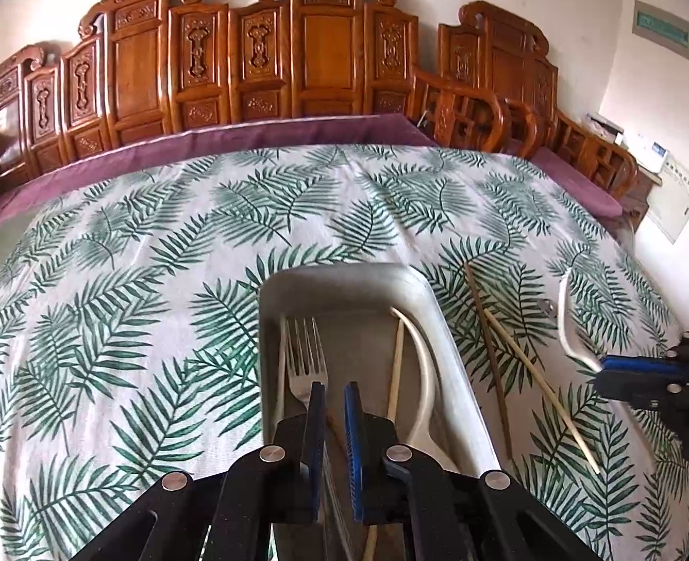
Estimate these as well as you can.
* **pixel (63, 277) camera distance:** 27 centimetres
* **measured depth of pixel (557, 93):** 120 centimetres
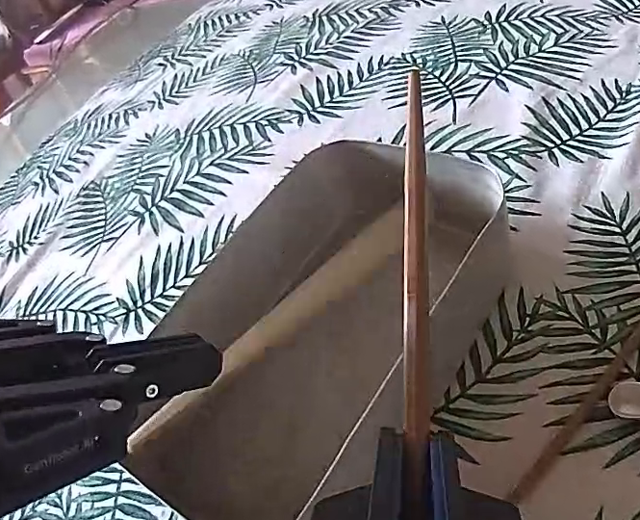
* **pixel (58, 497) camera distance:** 30 centimetres
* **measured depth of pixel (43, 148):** 64 centimetres
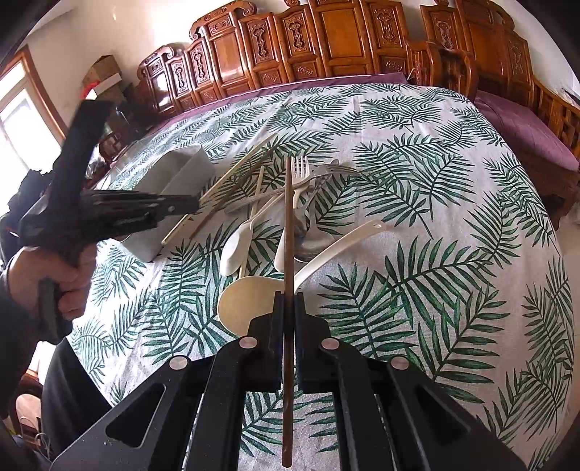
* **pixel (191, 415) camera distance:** 5 centimetres
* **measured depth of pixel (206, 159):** 33 centimetres
